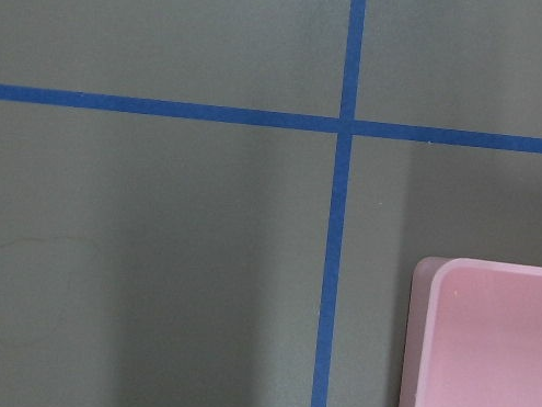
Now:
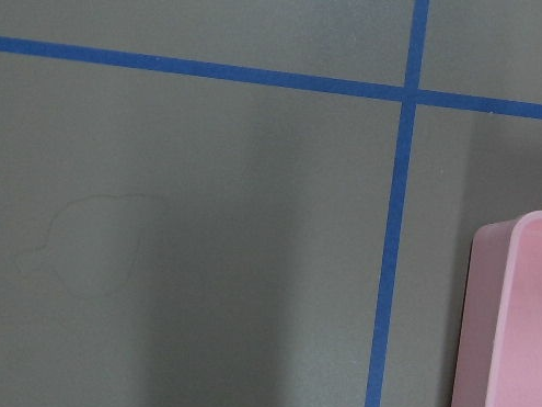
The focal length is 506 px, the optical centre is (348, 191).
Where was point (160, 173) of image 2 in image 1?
[88, 214]
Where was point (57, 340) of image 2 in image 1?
out of view
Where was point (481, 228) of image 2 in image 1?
[419, 263]
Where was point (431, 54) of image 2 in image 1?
[367, 83]
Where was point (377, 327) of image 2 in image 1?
[318, 365]
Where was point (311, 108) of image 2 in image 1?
[244, 142]
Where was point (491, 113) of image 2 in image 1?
[429, 143]
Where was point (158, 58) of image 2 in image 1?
[83, 94]
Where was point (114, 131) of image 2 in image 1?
[39, 171]
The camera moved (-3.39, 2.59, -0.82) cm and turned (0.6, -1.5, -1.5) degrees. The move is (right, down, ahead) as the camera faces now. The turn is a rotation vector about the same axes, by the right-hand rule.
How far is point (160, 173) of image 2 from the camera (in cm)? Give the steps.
In image 1: (88, 214)
Lens distortion: small
Without the rotation = (88, 214) rotated by (-0.6, 1.5, 1.5) degrees = (104, 212)
Parallax in x = 104 - 160 = -56 px
Pixels from centre = 104 - 348 = -244 px
Depth = (focal length * move right - pixels from centre * move ahead) / parallax = (506 * (-3.39) - (-244) * (-0.82)) / (-56) = (-1715.34 - 200.08) / (-56) = -1915.42 / (-56) = 34.2 cm
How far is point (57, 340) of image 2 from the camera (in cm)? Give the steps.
In image 1: out of view, so can't triangulate
Depth by eye ~ 33.8 cm
